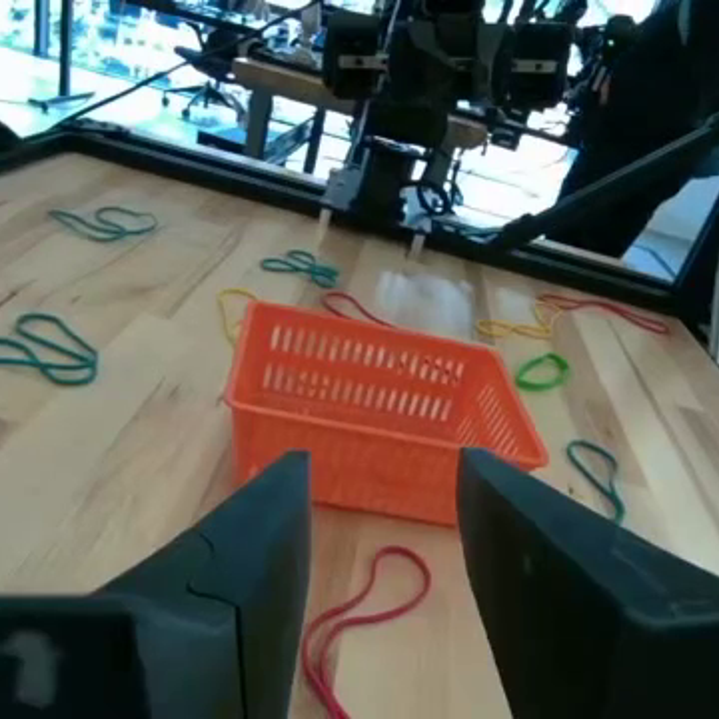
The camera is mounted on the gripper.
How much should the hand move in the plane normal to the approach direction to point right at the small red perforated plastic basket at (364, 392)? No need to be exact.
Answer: Right 1 cm, down 10 cm
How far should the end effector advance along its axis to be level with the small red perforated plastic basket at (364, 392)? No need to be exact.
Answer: Roughly 27 cm
